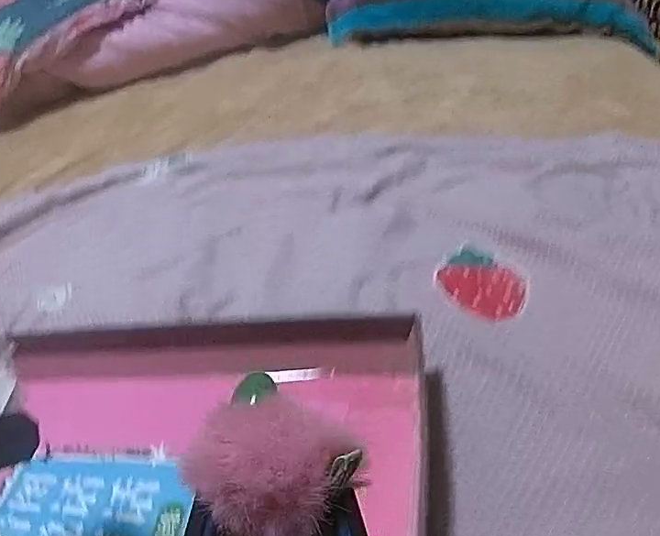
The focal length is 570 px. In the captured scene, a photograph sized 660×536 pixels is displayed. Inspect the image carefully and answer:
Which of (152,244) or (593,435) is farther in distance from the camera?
(152,244)

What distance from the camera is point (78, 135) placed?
2.866 ft

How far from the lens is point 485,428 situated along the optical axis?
0.803 feet

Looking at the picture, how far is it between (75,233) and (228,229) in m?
0.162

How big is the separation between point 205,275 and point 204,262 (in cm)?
1.7

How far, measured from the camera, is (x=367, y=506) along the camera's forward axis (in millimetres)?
226

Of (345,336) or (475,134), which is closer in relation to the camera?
(345,336)

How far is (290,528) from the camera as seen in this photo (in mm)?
95

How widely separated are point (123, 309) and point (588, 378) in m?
0.296

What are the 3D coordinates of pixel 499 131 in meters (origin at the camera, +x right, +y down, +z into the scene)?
(0.176, -0.146, 0.559)

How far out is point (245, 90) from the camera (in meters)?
0.854

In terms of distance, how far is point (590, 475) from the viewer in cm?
21.2

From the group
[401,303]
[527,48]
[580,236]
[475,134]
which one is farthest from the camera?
[527,48]

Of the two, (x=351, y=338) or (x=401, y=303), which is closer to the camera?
(x=351, y=338)

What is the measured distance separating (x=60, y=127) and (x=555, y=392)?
996 mm

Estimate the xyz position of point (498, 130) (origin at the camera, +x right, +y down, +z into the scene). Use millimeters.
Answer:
(176, -148, 564)

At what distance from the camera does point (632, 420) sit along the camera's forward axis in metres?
0.230

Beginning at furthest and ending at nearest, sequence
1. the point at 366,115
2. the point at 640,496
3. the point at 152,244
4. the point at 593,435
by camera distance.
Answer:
the point at 366,115 → the point at 152,244 → the point at 593,435 → the point at 640,496

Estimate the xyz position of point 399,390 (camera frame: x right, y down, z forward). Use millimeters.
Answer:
(36, 61, 280)

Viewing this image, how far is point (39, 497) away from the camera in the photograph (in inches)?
9.69

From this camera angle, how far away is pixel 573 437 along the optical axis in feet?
0.755

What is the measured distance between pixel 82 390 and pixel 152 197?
24.6 centimetres

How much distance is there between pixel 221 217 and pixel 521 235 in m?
0.237
